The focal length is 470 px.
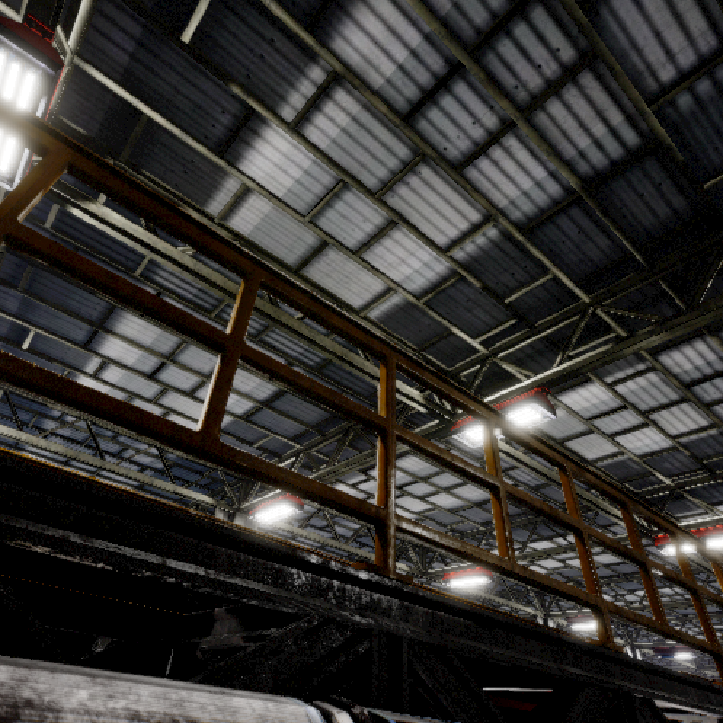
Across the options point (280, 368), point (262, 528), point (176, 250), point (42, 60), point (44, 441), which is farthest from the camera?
point (262, 528)

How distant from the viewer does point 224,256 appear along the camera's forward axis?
229cm

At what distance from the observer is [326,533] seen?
17.8 metres

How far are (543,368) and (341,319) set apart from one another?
24.0ft

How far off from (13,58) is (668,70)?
247 inches

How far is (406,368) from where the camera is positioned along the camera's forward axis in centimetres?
298

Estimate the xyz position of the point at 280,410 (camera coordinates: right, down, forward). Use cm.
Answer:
(-192, 111, 1087)

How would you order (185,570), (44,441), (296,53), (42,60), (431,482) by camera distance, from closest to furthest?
(185,570)
(42,60)
(296,53)
(44,441)
(431,482)

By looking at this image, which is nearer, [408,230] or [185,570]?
[185,570]

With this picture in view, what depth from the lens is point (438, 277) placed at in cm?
733

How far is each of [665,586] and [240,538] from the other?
2376 cm

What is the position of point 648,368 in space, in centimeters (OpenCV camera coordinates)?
(523, 9, 890)

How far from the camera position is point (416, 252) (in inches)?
273

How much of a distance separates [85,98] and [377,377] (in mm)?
5482

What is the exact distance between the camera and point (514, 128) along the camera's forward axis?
5.40m

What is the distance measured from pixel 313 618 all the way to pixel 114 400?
43.7 inches

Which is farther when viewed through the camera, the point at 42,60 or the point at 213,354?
the point at 213,354

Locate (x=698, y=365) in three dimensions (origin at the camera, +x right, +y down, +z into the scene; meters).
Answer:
(6.06, 0.03, 8.80)

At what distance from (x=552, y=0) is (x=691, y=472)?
456 inches

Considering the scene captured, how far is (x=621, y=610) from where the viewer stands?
3508mm

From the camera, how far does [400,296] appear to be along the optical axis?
770 centimetres

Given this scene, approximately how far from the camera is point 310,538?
14.5 m

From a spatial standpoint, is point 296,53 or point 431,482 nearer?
point 296,53
